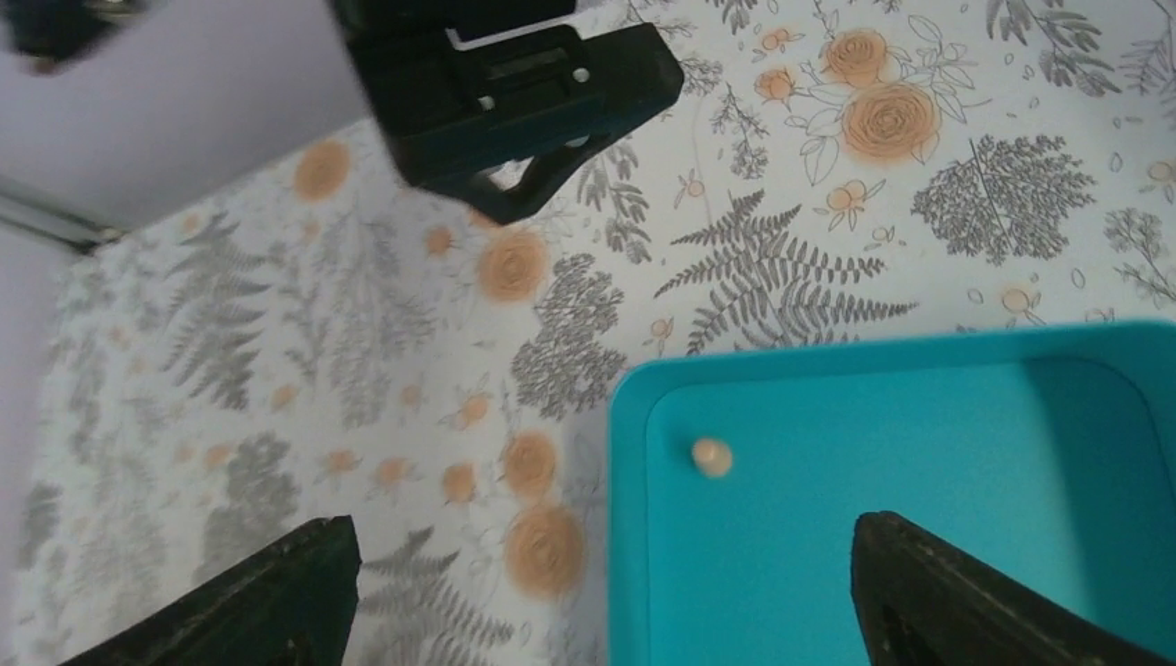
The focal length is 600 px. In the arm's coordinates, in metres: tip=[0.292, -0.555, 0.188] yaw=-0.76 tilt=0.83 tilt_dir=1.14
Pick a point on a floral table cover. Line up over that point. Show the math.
Floral table cover: at (336, 350)
Going straight down, the gripper lands at: (745, 540)
Offset right in the image ~ -0.225 m
Offset up in the image ~ 0.108 m
Image right, in the arm's axes = (cos(yaw), sin(yaw)) = (cos(-0.76), sin(-0.76)) = (0.725, -0.689)
Image up, in the arm's axes = (-sin(yaw), cos(yaw)) = (0.689, 0.725)
Move = offset right * image right + offset up * image up = -0.225 * (0.725, -0.689) + 0.108 * (0.689, 0.725) = (-0.089, 0.233) m
Target = tip + move = (0.292, -0.555) + (-0.089, 0.233) = (0.203, -0.322) m
Distance to move = sqrt((-0.089)**2 + 0.233**2) = 0.249 m
Already lined up (within 0.02 m)? 0.249 >= 0.02, so no
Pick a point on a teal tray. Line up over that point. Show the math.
Teal tray: at (993, 433)
Going straight down, the gripper lands at: (745, 540)
Offset right in the image ~ 0.096 m
Offset up in the image ~ 0.036 m
Image right, in the arm's axes = (cos(yaw), sin(yaw)) = (cos(-0.76), sin(-0.76)) = (0.725, -0.689)
Image up, in the arm's axes = (-sin(yaw), cos(yaw)) = (0.689, 0.725)
Move = offset right * image right + offset up * image up = 0.096 * (0.725, -0.689) + 0.036 * (0.689, 0.725) = (0.094, -0.040) m
Target = tip + move = (0.292, -0.555) + (0.094, -0.040) = (0.386, -0.595) m
Distance to move = sqrt(0.094**2 + (-0.040)**2) = 0.102 m
Already lined up (within 0.02 m)? 0.102 >= 0.02, so no
